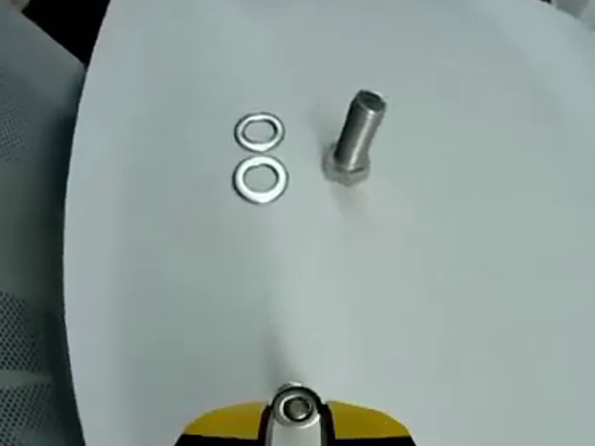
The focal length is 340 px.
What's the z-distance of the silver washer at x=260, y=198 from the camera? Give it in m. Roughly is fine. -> Estimated at 0.21 m.
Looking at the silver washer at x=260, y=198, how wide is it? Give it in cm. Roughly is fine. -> Close to 3 cm.
